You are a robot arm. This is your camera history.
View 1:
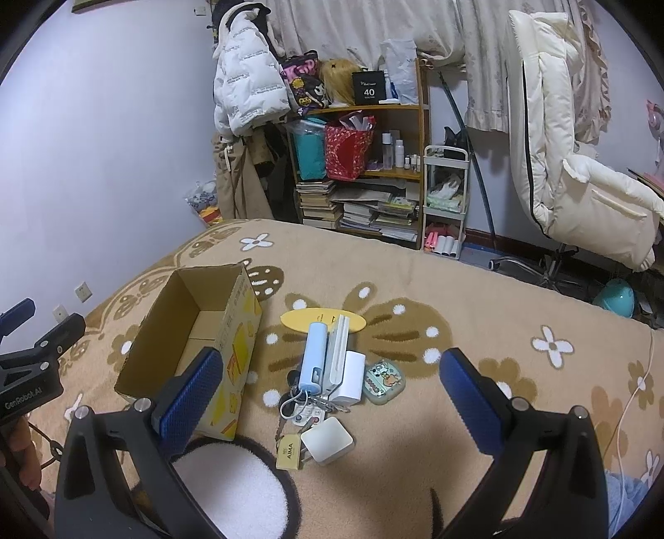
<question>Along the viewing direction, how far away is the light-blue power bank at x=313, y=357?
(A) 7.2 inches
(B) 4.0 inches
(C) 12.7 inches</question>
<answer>C</answer>
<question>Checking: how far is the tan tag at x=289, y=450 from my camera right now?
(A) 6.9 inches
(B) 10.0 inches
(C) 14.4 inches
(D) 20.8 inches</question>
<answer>B</answer>
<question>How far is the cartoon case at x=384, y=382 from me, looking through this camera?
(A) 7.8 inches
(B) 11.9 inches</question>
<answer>B</answer>
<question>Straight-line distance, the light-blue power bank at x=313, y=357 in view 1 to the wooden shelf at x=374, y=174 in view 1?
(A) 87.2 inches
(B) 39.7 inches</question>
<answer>B</answer>
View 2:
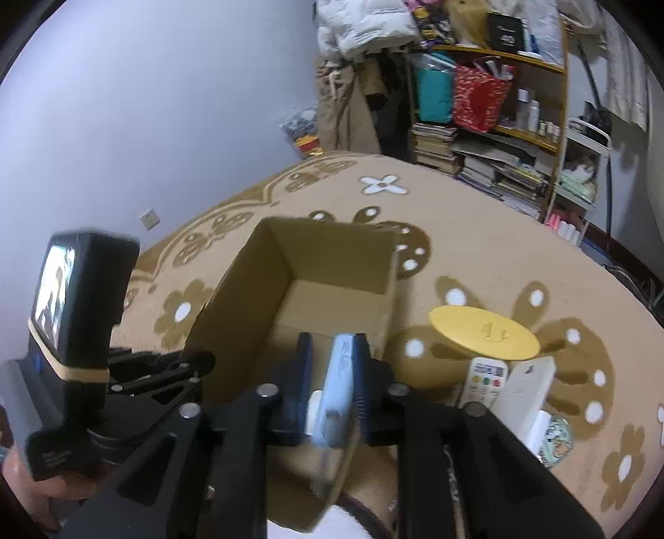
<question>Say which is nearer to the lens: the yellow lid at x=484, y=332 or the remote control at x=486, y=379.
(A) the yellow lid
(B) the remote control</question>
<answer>B</answer>
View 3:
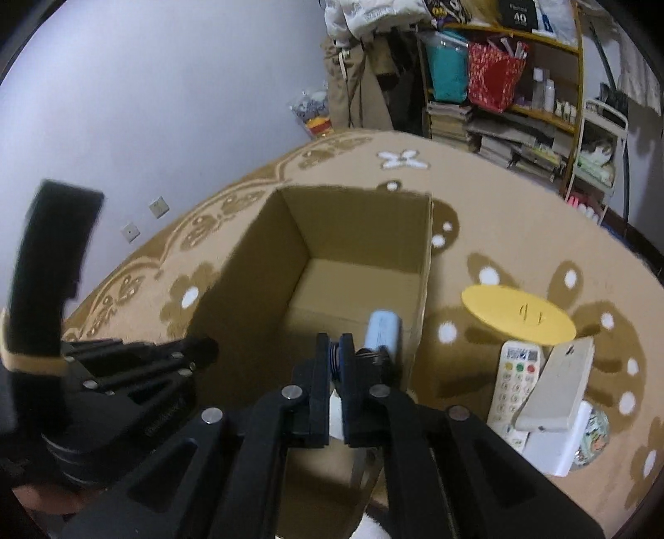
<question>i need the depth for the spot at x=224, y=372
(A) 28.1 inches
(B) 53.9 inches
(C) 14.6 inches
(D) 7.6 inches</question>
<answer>D</answer>
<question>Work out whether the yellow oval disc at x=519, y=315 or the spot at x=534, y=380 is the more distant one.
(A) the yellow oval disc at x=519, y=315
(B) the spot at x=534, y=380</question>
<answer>A</answer>
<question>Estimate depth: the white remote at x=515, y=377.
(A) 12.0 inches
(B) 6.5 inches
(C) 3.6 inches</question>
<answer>B</answer>
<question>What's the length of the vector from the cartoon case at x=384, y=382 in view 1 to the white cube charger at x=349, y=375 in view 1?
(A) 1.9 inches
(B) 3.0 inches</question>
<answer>A</answer>
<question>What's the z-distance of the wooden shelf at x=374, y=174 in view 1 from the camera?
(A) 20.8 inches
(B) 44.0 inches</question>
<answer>B</answer>
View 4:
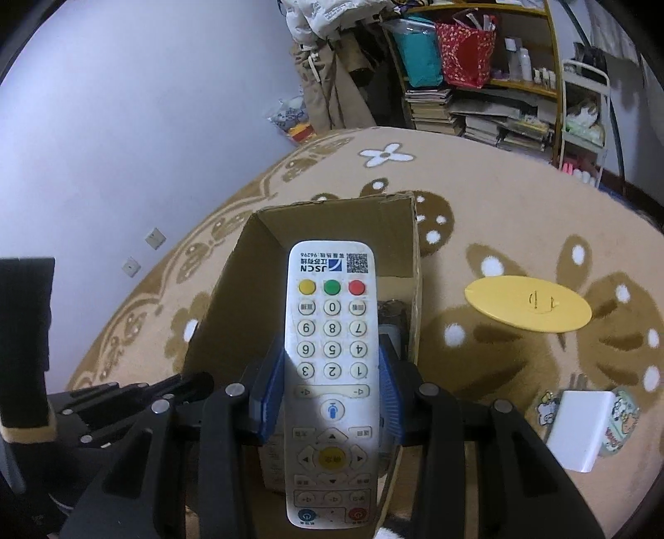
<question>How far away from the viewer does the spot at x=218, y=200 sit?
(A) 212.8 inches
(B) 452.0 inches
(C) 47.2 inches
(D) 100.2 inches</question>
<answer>C</answer>
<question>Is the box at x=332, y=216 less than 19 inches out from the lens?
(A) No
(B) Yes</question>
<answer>B</answer>
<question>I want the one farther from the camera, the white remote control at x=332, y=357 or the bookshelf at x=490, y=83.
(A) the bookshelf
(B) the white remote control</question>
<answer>A</answer>
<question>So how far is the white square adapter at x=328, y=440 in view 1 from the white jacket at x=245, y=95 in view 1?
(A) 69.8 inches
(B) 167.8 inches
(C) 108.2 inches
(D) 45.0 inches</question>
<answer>D</answer>
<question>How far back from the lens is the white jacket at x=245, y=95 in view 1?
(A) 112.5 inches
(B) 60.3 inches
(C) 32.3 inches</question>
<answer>C</answer>
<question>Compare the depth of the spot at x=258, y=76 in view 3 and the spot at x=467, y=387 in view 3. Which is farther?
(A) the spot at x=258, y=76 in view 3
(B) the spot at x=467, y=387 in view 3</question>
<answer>A</answer>
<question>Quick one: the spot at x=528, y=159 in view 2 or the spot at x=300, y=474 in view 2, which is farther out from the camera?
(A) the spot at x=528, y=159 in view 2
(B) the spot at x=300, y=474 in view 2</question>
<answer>A</answer>
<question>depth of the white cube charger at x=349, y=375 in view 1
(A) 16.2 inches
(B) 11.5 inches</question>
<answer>B</answer>
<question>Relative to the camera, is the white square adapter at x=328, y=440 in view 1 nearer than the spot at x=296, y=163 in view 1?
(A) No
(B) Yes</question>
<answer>B</answer>
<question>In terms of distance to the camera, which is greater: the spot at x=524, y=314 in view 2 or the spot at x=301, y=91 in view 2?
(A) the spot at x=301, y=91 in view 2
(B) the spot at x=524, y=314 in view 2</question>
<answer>A</answer>
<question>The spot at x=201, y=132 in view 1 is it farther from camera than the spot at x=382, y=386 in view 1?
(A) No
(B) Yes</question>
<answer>B</answer>
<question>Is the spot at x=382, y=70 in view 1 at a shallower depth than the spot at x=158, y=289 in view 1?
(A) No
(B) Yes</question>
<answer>A</answer>
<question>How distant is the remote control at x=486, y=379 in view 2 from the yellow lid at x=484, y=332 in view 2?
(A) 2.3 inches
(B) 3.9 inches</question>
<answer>A</answer>
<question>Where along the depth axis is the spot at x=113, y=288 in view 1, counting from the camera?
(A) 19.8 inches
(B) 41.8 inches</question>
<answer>B</answer>
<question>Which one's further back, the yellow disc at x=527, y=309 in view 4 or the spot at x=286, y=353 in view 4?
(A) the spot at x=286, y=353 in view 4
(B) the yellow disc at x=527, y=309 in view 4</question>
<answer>B</answer>
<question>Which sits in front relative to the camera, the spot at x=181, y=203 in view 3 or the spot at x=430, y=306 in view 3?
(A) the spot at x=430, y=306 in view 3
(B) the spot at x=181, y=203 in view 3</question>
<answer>A</answer>
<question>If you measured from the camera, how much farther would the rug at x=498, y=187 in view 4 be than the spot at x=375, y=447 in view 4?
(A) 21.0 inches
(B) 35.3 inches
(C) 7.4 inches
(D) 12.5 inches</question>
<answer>C</answer>
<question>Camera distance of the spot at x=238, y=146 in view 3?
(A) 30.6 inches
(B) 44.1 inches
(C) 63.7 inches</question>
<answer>B</answer>
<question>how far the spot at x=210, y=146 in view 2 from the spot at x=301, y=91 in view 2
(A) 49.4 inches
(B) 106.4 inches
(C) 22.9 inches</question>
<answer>C</answer>
